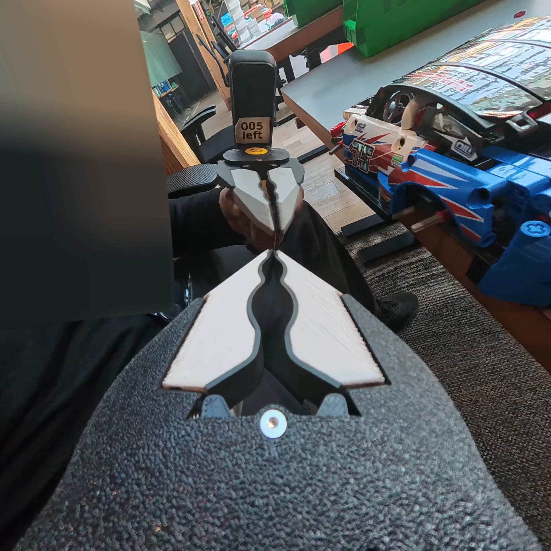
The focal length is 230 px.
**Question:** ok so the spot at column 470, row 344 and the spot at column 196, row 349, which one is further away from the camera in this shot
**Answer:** spot at column 470, row 344

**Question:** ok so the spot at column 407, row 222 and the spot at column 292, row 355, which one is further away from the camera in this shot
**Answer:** spot at column 407, row 222

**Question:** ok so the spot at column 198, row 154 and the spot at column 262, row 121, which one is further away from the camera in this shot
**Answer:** spot at column 198, row 154

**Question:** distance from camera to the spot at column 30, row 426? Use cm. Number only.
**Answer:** 17.2

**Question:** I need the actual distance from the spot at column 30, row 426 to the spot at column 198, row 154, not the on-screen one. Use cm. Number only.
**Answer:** 121.2

